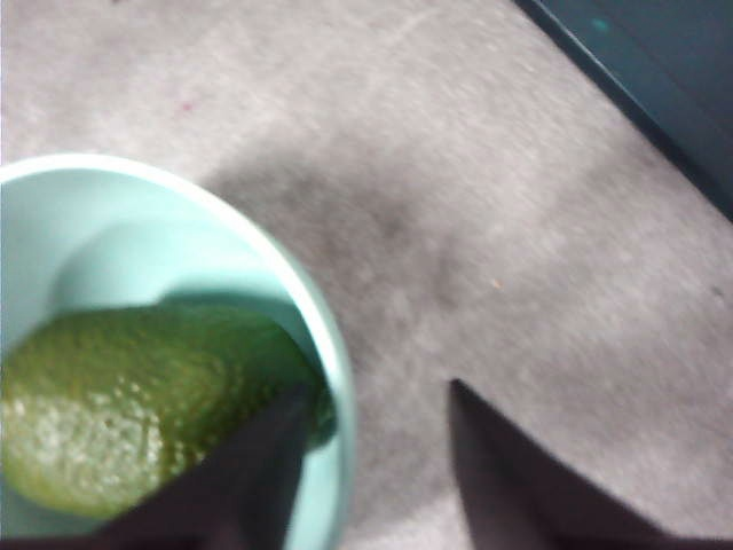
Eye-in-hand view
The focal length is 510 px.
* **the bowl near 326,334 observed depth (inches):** 3.9
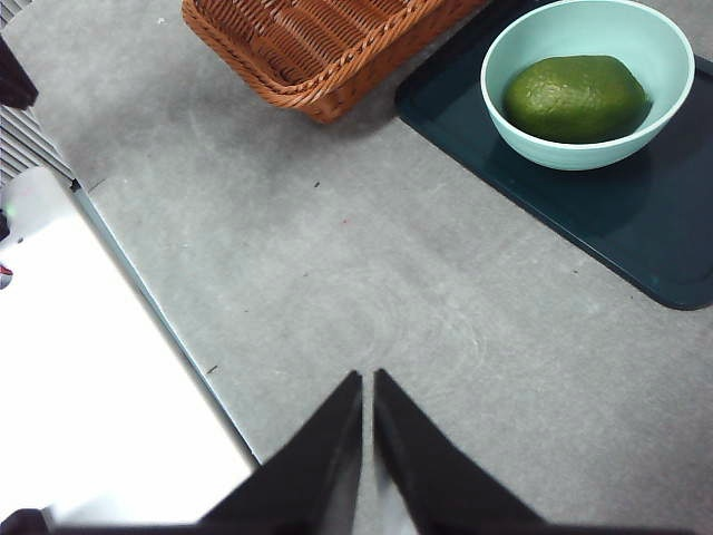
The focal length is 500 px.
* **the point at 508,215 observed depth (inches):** 13.5
